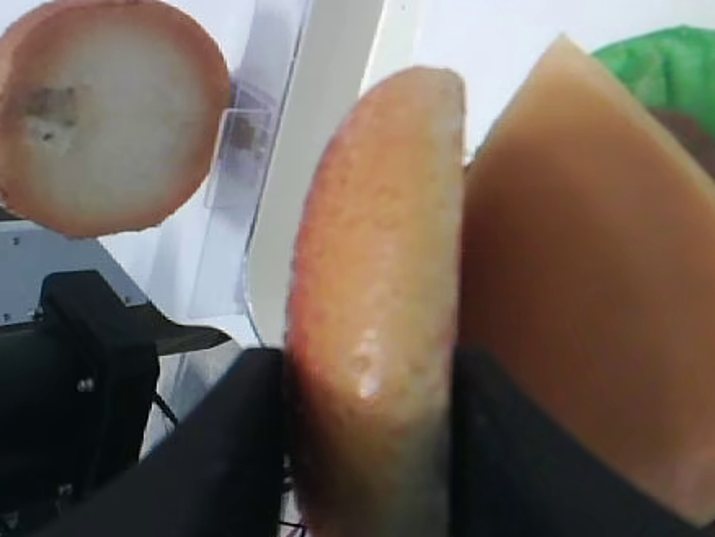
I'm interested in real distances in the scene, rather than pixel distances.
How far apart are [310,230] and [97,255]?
38.60 inches

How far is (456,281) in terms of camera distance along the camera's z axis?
4.11 inches

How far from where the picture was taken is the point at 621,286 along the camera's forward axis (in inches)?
5.40

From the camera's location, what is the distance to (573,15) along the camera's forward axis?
21.2 centimetres

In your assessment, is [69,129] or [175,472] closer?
[175,472]

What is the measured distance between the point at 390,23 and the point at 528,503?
21.4cm

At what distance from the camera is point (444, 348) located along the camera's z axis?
10.1 cm

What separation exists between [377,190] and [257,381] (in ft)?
0.099

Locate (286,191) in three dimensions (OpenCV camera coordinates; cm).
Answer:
(-2.6, -2.8, 29.3)

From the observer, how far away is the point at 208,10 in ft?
1.153

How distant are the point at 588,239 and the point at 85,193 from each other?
21.6 centimetres

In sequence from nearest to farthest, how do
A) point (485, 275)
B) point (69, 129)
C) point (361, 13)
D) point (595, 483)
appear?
1. point (595, 483)
2. point (485, 275)
3. point (361, 13)
4. point (69, 129)

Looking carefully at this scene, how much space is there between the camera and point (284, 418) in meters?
0.117

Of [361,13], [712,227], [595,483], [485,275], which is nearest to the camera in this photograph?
[595,483]

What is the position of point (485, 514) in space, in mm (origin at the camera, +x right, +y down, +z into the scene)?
(15, 28, 93)

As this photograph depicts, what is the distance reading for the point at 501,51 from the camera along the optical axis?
0.231m

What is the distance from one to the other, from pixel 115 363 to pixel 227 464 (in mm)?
373

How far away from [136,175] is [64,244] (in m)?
0.747

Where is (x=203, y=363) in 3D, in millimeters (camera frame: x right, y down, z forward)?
(-429, 263, 2235)

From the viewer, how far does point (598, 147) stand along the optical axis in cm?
14.1

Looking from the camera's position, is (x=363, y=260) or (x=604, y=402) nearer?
(x=363, y=260)

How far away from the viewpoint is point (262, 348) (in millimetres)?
119

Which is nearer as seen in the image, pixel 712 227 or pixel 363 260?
pixel 363 260
